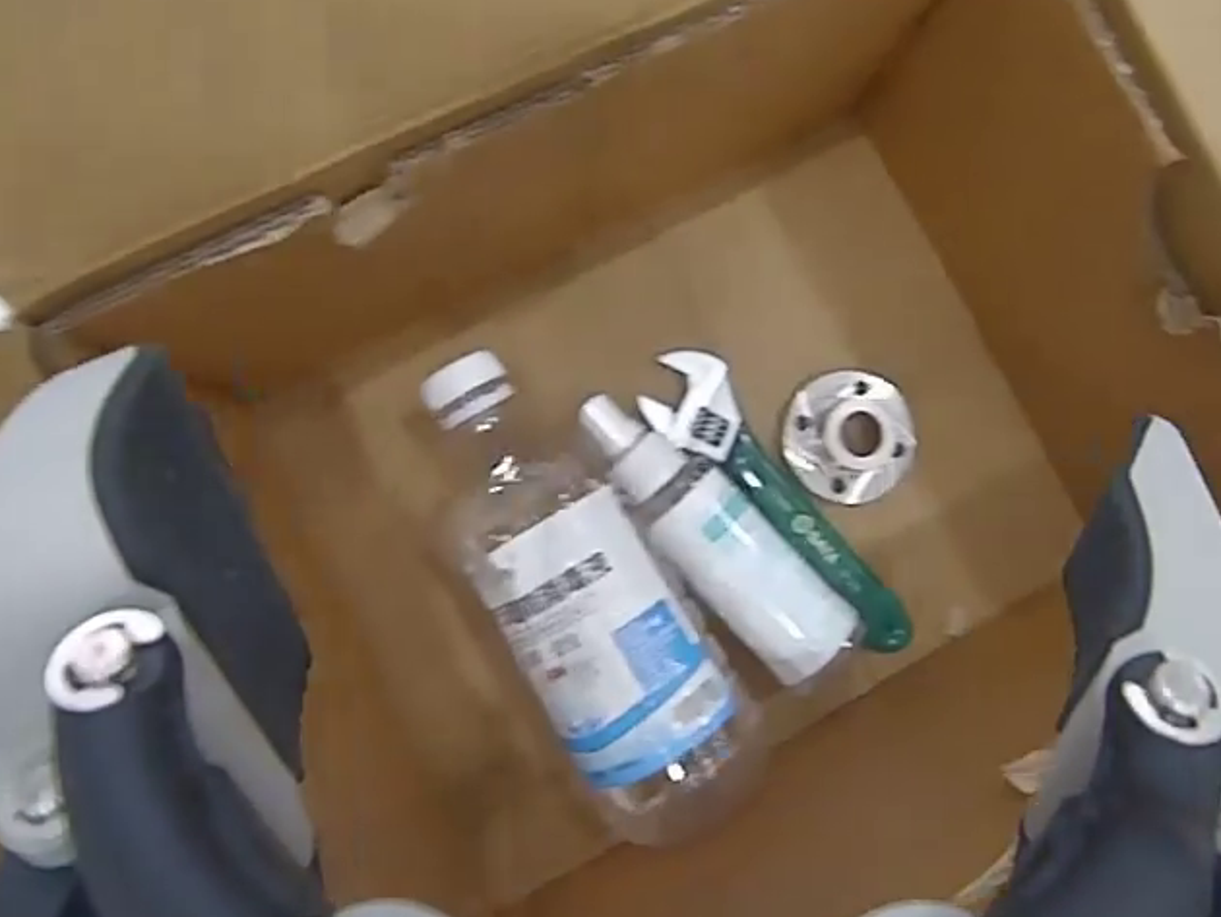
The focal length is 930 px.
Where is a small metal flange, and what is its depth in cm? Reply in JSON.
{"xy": [849, 439], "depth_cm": 38.9}
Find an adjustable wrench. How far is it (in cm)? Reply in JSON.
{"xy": [816, 553], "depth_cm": 37.8}
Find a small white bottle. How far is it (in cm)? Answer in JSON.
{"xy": [718, 537], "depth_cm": 34.4}
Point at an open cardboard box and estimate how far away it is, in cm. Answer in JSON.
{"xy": [1070, 159], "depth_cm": 30.7}
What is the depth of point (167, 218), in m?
0.216
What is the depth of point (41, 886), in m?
0.074
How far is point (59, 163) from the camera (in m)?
0.198
